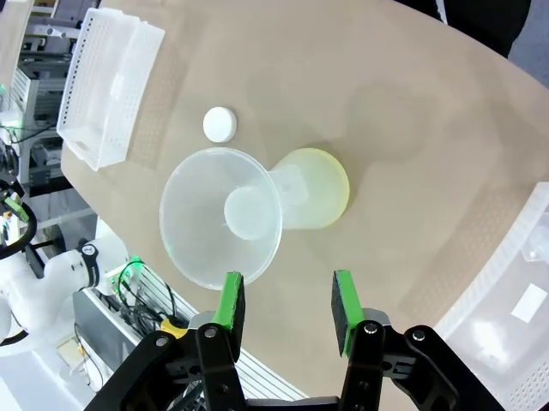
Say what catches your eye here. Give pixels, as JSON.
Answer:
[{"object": "funnel", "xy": [221, 215]}]

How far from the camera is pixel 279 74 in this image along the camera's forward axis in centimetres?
39.9

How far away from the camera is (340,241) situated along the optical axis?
1.333 feet

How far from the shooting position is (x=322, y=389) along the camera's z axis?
465mm

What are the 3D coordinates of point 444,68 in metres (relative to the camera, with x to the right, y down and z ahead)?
(0.201, -0.170, 0.305)

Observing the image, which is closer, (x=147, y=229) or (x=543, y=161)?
(x=543, y=161)

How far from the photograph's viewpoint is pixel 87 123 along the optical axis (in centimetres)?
61.1

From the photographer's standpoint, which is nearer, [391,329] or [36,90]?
[391,329]

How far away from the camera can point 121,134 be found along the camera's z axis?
52.3cm

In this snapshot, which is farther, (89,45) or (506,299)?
(89,45)

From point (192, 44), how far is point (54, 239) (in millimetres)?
3063

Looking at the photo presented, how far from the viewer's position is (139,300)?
83.7 cm

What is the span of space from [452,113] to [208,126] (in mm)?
339

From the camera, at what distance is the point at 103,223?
854 millimetres

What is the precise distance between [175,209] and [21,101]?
1629mm

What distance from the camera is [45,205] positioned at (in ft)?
8.256

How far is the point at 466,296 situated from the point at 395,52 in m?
0.311

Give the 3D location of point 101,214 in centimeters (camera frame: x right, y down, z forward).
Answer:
(-40.6, 0.8, 64.8)
